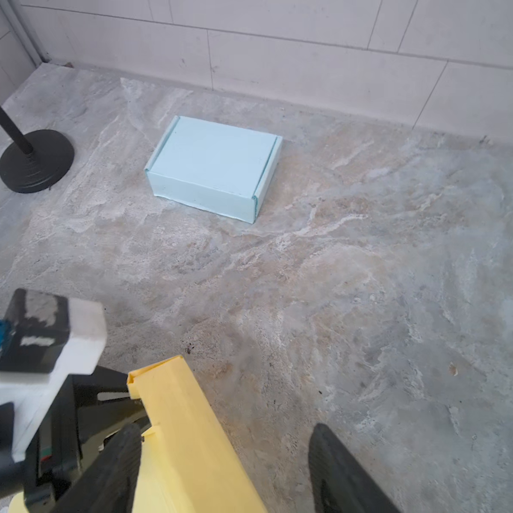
[INFO] gap fingertips the light blue box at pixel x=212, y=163: 13.0 inches
